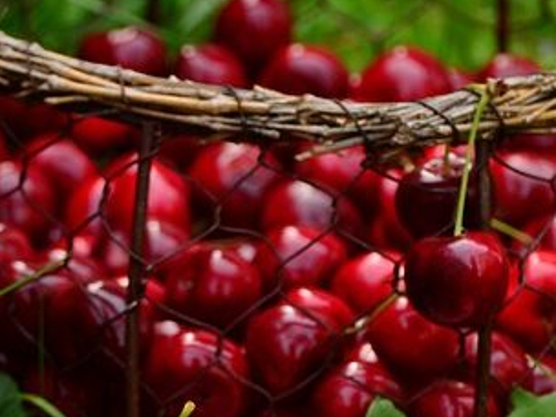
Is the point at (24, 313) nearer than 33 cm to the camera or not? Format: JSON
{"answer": false}
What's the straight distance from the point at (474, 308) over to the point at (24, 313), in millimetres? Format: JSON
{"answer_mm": 129}
